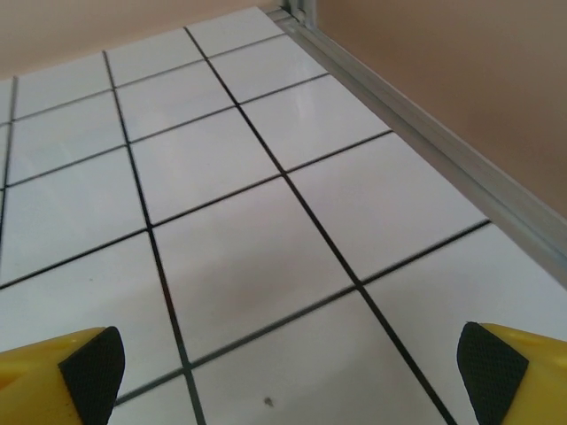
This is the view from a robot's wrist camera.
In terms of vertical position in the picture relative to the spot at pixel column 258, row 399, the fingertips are further up.
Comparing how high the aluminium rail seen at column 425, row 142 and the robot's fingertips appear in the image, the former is higher.
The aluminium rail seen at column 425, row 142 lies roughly 21.7 centimetres from the fingertips.
